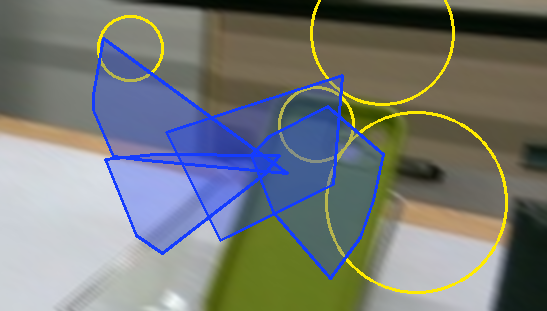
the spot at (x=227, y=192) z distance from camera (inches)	13.5
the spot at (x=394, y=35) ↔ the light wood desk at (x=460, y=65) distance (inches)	6.4
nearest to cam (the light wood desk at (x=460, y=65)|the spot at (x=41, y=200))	spot at (x=41, y=200)
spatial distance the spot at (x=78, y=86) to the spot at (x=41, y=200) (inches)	54.9
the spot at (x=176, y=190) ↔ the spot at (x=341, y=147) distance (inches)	7.2
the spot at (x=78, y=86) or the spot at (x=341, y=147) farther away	spot at (x=78, y=86)
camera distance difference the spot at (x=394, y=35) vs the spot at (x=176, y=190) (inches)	38.1
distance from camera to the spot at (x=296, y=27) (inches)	59.8
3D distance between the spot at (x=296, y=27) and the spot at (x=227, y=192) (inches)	48.3
